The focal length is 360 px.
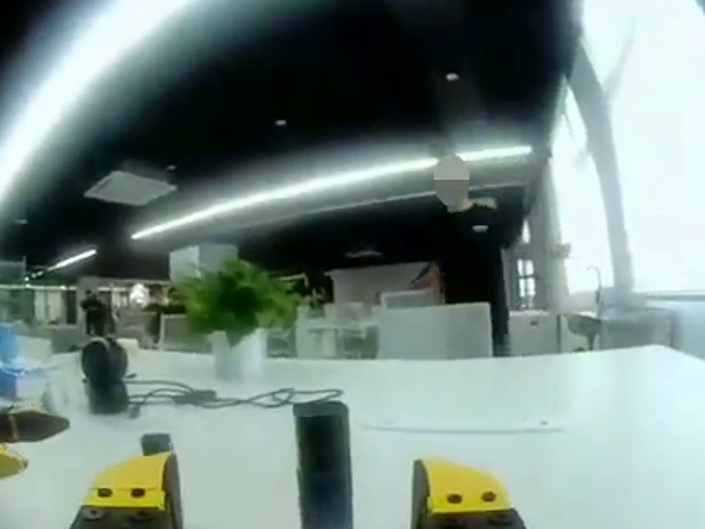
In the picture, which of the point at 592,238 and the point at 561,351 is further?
the point at 592,238

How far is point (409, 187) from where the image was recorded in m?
4.600

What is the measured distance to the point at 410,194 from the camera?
15.562 feet

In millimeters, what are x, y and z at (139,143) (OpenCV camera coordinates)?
(-1953, -1192, 2814)

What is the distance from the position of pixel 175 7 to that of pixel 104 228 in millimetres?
3853

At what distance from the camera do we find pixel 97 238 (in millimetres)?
4231

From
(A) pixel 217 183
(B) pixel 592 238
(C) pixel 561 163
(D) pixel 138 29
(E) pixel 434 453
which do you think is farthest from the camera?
(A) pixel 217 183

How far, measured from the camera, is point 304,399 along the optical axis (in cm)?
65.7

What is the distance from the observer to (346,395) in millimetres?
685

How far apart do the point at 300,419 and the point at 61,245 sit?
18.888 ft

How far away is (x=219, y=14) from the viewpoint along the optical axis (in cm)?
170.1

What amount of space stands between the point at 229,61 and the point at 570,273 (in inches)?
145.34

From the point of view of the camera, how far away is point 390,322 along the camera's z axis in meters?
1.493

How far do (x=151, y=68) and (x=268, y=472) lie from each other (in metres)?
2.670

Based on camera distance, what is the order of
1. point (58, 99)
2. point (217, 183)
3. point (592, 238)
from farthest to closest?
1. point (217, 183)
2. point (592, 238)
3. point (58, 99)

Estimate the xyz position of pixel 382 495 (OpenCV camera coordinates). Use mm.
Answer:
(33, 209, 278)

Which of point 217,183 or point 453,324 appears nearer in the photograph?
point 453,324

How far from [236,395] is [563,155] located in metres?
3.758

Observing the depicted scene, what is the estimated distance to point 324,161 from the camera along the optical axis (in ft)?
12.412

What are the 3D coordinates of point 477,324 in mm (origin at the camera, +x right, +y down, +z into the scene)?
(480, 221, 1304)

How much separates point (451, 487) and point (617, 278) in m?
2.721

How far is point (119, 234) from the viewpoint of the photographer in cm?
432.9

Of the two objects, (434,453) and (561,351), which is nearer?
(434,453)
